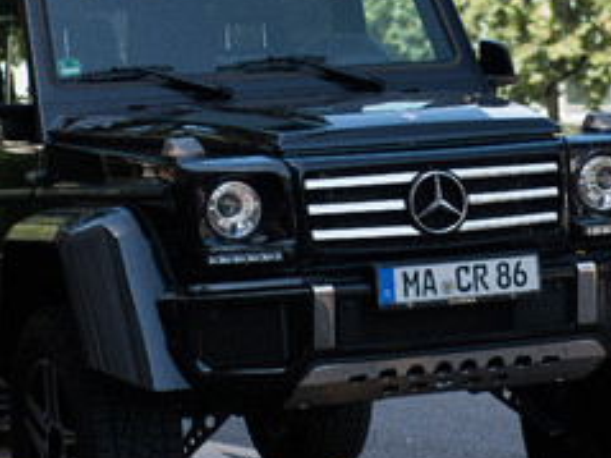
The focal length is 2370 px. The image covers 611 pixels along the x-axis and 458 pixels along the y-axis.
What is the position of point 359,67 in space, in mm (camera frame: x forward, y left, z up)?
(8240, -186, 558)

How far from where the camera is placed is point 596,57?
148 ft

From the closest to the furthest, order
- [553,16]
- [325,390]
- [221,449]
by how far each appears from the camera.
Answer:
[325,390]
[221,449]
[553,16]

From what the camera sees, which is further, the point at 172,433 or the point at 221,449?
the point at 221,449

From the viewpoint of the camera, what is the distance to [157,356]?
22.3 ft

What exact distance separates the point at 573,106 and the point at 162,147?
63.8 metres

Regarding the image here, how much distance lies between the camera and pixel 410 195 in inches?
277

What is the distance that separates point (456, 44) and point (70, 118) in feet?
4.94

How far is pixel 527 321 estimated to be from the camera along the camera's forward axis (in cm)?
714

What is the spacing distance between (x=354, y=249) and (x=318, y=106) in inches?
34.0

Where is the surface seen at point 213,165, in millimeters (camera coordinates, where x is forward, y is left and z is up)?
(6859, 264, 184)

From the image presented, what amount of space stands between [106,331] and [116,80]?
1.39 meters

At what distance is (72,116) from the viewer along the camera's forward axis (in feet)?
25.8

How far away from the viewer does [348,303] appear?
6908mm

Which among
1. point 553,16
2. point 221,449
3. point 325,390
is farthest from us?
point 553,16

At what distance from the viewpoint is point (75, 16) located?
8.10 m

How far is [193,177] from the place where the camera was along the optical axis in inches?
269

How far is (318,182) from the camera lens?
22.7 ft

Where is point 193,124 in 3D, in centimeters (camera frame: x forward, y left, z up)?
(745, 35, 33)

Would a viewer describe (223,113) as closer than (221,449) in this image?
Yes

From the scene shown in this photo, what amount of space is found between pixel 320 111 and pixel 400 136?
0.45 m

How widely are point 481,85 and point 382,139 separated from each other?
143 cm
